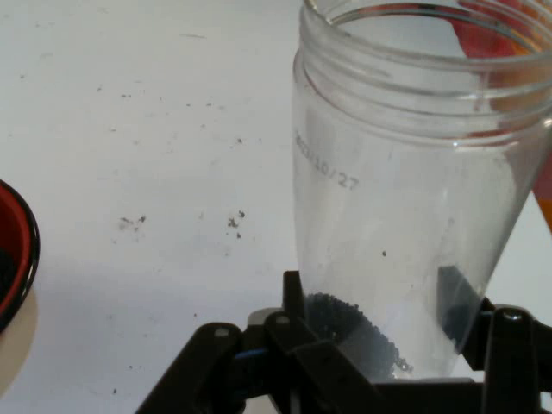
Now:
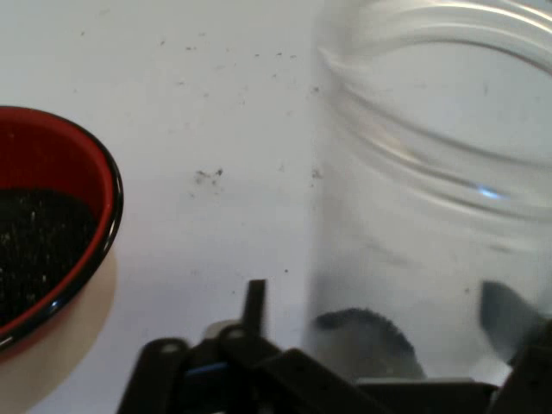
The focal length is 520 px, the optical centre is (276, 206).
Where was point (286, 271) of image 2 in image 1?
[195, 315]
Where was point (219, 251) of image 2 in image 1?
[135, 296]
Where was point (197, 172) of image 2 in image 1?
[121, 219]
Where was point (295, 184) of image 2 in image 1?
[212, 231]
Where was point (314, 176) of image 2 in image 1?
[230, 224]
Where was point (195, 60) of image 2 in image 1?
[128, 108]
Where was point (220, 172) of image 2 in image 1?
[143, 218]
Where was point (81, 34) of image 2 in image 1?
[20, 77]
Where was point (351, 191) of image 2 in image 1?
[262, 239]
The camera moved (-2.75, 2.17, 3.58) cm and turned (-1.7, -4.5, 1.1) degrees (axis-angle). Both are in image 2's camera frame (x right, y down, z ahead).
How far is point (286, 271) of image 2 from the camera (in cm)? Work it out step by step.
Match in image 1: (195, 315)
Lens distortion: small
With the camera's turn undone = (195, 315) rotated by (1.7, 4.5, -1.1) degrees = (239, 299)
Shift in x = 239 - 286 = -47 px
Pixels from centre = 239 - 276 = -37 px
Depth = (focal length * move right - pixels from centre * move ahead) / shift = (520 * (-2.75) - (-37) * 3.58) / (-47) = (-1430 - (-132.46)) / (-47) = -1297.54 / (-47) = 27.6 cm
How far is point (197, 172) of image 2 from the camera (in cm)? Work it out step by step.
Match in image 1: (121, 219)
Lens distortion: small
With the camera's turn undone = (121, 219) rotated by (1.7, 4.5, -1.1) degrees = (165, 206)
Shift in y = 206 - 172 = 34 px
Pixels from centre = 206 - 206 = 0 px
Depth = (focal length * move down - pixels from centre * move ahead) / shift = (520 * 2.17 - 0 * 3.58) / 34 = (1128.4 - 0) / 34 = 1128.4 / 34 = 33.2 cm
